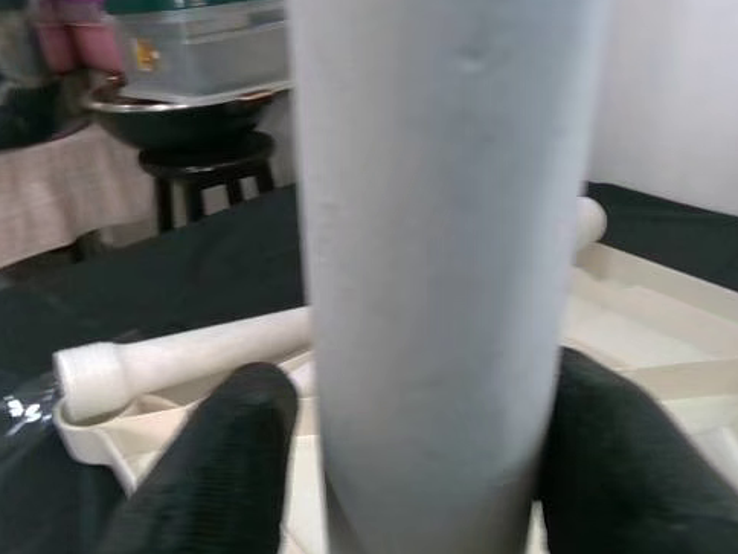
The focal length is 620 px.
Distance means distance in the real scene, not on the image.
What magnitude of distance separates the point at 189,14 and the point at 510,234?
98.2cm

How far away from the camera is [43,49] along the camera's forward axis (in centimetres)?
109.9

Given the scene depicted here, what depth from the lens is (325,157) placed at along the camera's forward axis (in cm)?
6.3

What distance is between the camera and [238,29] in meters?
0.982

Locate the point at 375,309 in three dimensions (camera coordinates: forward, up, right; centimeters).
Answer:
(6.5, -0.3, 0.1)

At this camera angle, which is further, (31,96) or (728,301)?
(31,96)

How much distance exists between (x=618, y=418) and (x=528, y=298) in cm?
2.0

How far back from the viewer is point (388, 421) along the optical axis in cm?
6.9

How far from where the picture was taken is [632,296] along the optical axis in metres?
0.565

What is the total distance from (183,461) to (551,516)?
0.153 ft

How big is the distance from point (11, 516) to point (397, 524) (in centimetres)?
36.3

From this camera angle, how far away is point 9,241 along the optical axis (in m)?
1.051

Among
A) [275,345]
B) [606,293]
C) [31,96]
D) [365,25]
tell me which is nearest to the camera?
[365,25]

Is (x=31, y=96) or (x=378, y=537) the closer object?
(x=378, y=537)

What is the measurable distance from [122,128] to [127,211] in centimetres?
27.5

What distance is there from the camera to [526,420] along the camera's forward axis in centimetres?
7.2

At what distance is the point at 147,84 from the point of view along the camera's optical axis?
103.1 cm

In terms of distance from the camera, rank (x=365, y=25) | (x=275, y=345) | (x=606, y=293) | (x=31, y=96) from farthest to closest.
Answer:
(x=31, y=96), (x=606, y=293), (x=275, y=345), (x=365, y=25)

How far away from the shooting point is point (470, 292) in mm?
62

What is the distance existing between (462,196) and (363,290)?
0.014 meters

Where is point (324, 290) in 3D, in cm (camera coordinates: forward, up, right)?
(6.9, -0.2, -0.5)

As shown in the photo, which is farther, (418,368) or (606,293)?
(606,293)

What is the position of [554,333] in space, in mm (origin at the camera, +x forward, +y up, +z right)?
(70, -7, 21)
